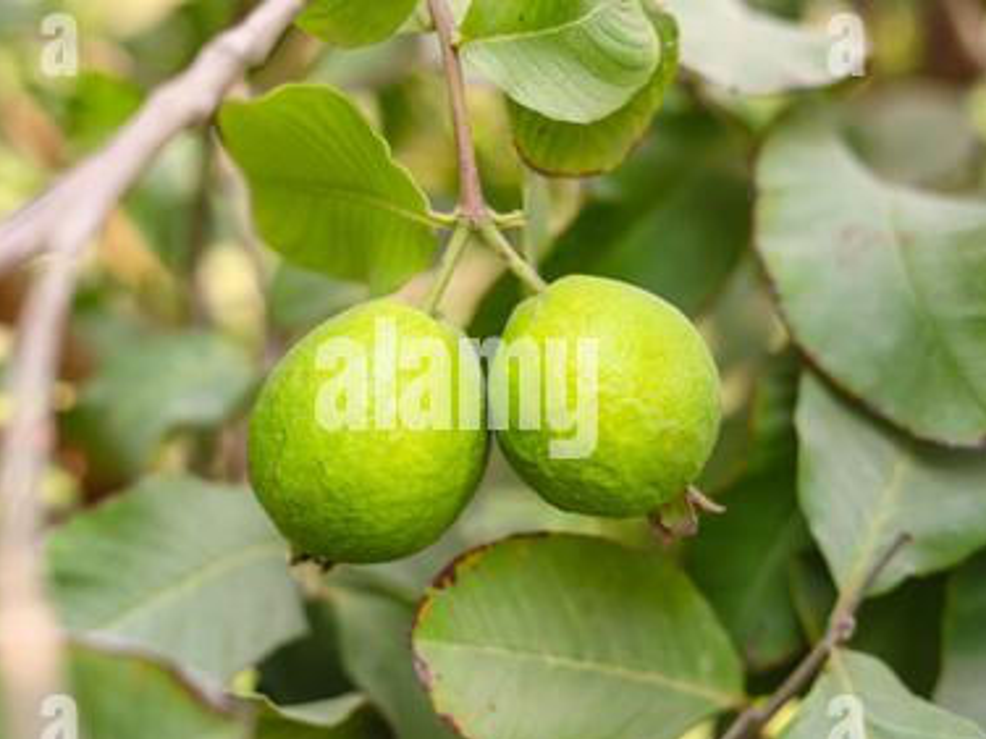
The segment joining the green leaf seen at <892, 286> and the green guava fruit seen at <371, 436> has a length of 206 millimeters.
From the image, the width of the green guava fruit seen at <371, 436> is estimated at 59 millimeters.
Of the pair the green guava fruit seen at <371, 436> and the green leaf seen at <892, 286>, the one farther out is the green leaf.
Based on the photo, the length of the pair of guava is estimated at 106 millimeters.
